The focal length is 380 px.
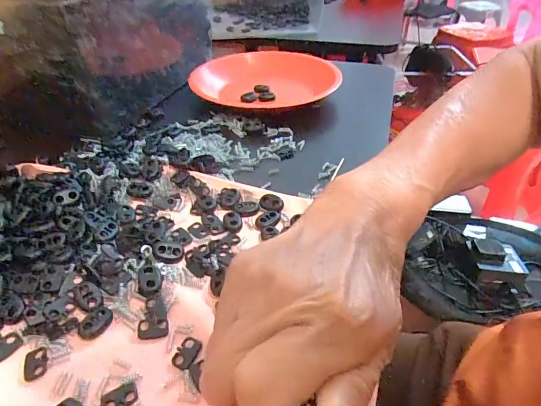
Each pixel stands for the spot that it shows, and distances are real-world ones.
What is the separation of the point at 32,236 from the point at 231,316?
18.9 cm

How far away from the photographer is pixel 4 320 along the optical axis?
0.23 m

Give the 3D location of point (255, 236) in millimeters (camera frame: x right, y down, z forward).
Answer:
(-11, 26, 296)

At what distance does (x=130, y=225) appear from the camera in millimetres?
293

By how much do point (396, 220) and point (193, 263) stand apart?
0.14m

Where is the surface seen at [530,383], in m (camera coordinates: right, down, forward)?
(0.189, 0.131, 0.277)

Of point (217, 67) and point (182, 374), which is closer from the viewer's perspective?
point (182, 374)

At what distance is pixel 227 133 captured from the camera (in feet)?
1.39

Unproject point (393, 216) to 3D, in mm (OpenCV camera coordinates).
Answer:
(66, 7, 205)

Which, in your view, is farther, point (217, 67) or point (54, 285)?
point (217, 67)

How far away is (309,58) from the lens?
1.803 ft

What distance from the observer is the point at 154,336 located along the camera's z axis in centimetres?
22.9

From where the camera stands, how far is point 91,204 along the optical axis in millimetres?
307

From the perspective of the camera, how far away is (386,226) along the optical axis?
201mm

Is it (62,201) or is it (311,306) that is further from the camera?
(62,201)

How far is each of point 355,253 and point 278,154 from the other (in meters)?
0.23

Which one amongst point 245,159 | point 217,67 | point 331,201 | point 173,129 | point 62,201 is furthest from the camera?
point 217,67

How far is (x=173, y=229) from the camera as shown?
295 millimetres

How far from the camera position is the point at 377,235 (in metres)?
0.19

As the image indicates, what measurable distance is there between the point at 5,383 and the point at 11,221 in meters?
0.12

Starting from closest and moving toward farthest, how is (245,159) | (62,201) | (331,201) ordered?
1. (331,201)
2. (62,201)
3. (245,159)

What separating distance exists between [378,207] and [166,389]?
14.9cm

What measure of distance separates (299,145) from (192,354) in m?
0.25
